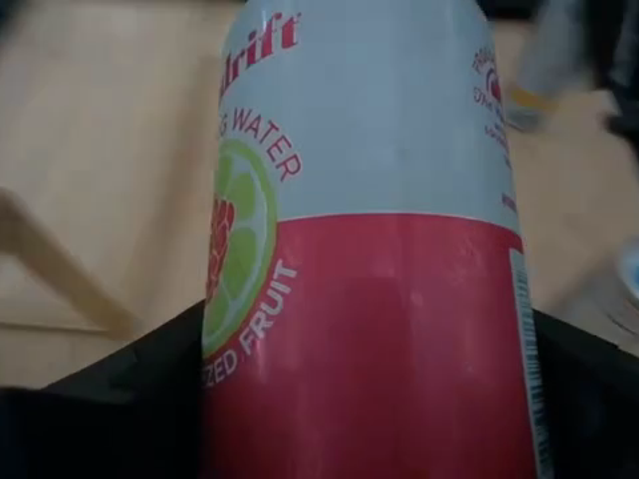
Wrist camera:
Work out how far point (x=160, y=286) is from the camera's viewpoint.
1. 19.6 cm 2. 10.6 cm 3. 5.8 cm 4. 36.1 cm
4.

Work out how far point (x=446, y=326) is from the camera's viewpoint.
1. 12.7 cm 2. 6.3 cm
2.

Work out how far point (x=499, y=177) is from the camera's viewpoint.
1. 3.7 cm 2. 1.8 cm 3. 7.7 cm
3.

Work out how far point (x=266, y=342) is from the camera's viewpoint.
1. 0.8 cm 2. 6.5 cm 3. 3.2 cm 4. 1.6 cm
2.

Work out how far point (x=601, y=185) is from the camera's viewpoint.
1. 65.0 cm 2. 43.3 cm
2.

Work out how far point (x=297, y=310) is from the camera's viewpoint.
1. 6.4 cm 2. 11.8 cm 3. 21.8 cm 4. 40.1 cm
1.

